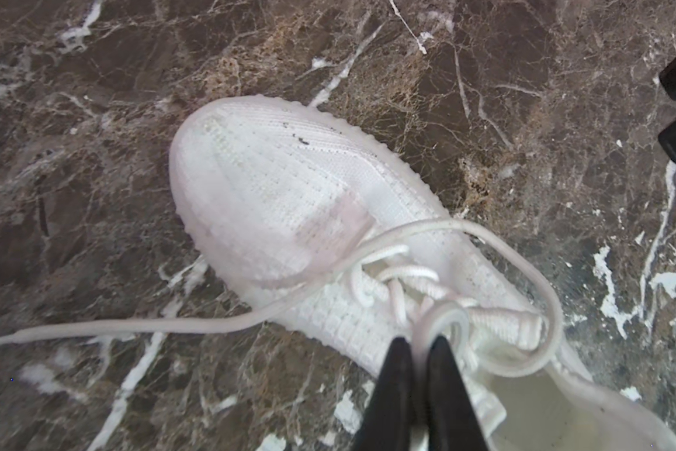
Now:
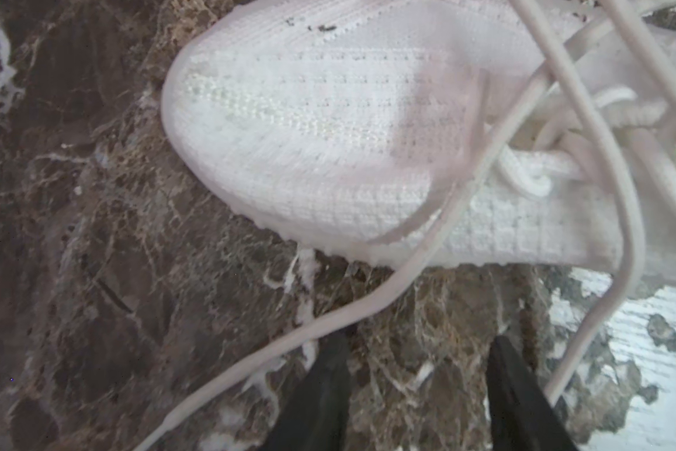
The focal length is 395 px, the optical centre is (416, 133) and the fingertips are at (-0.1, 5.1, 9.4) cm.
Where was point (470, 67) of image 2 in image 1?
[368, 212]
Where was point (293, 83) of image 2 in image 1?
[265, 158]
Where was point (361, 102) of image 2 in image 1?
[297, 193]
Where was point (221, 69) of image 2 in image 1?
[229, 126]
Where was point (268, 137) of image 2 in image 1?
[231, 180]
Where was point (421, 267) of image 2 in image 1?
[270, 316]
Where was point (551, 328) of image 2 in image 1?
[332, 418]
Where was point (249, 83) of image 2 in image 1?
[240, 142]
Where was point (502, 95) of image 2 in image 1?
[375, 238]
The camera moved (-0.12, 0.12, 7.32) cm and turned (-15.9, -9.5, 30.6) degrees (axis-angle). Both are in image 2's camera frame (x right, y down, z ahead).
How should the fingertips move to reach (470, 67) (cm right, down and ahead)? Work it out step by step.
Same point in image 1: (368, 212)
Lens distortion: small, but non-square pixels can throw off triangulation
Depth ≈ 11.2 cm
Right of the camera ≈ 1.5 cm
Down from the camera ≈ -1.7 cm
From the fingertips = (right, down, depth) - fingertips = (1.5, -1.7, 11.2) - (-0.1, 5.1, 9.4) = (1.6, -6.8, 1.8) cm
Is that point where the fingertips would close? no
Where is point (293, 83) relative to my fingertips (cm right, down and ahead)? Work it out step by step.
Same point in image 1: (265, 158)
Lens distortion: small
Corrected for the turn = (265, 158) rotated by (15.9, 9.5, -30.6) degrees = (338, 107)
Disparity in x = 338 - 293 = 45 px
Pixels from centre = 338 - 416 = -78 px
Depth = (focal length · move right - pixels from centre · move ahead) / disparity = (395 · (-0.12) - (-78) · 7.32) / 45 = (-47.4 - (-570.96)) / 45 = 523.56 / 45 = 11.6 cm
Right of the camera = (x - centre x) · depth / focal length = (293 - 416) · 11.6 / 395 = -3.6 cm
Down from the camera = (y - centre y) · depth / focal length = (83 - 133) · 11.6 / 395 = -1.5 cm
From the fingertips = (right, down, depth) - fingertips = (-3.6, -1.5, 11.6) - (-0.1, 5.1, 9.4) = (-3.5, -6.6, 2.2) cm
Is that point where the fingertips would close? no
